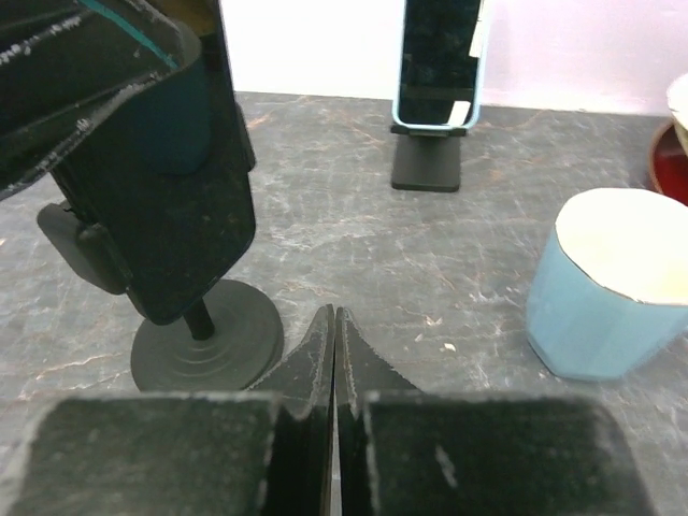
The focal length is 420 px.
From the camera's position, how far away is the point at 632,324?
208 millimetres

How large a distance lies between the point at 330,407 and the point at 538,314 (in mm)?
233

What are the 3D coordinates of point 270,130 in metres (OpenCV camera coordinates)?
(-0.090, -0.160, 0.524)

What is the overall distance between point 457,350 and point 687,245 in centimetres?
15.1

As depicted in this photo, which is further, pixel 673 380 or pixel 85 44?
pixel 673 380

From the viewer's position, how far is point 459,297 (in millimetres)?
337

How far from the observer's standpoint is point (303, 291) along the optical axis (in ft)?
1.16

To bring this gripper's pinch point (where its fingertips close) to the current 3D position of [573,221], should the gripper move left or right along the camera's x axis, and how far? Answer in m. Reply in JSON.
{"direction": "right", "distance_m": 0.129}

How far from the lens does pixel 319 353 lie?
0.332 feet

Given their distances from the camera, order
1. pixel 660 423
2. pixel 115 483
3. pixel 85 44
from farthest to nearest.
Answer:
pixel 660 423
pixel 85 44
pixel 115 483

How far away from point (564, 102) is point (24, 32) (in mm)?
575

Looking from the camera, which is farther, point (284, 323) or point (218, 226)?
point (284, 323)

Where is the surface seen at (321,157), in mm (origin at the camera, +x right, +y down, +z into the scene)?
(-23, -115, 478)

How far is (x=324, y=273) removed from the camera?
0.36m

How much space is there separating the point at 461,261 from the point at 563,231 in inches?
5.45

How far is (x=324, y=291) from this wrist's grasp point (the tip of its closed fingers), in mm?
203

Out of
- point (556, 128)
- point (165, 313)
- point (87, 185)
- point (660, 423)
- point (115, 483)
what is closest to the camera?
point (115, 483)

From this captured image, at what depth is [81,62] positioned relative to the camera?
10.5cm

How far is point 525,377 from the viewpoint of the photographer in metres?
0.29

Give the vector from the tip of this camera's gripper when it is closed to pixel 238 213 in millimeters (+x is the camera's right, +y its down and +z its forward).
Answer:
(-51, -44, 64)

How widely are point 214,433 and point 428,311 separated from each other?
12.21 inches

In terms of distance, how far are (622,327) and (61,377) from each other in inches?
14.83

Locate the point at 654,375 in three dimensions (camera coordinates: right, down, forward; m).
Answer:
(0.212, 0.079, 0.282)

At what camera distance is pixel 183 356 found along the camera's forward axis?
11.88 inches

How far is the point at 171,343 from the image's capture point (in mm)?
309

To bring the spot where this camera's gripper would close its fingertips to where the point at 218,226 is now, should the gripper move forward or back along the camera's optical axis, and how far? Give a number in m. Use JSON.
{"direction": "forward", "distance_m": 0.056}

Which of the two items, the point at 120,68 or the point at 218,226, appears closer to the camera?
the point at 120,68
